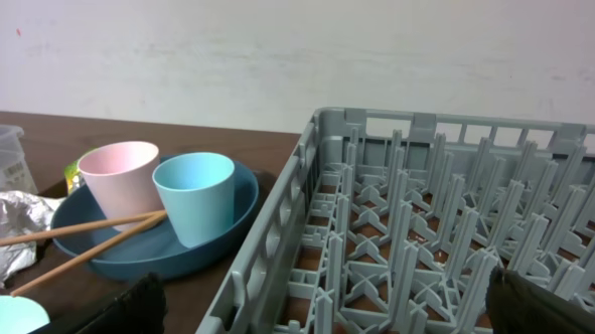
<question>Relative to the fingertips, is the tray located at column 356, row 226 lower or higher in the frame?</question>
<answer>In the frame, the tray located at column 356, row 226 appears higher than the fingertips.</answer>
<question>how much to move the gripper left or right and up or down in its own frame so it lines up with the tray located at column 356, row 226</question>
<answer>You'd move 4.1cm right and 13.4cm down.</answer>
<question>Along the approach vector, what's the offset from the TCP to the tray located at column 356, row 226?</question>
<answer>Roughly 24.7cm ahead of the tips.</answer>
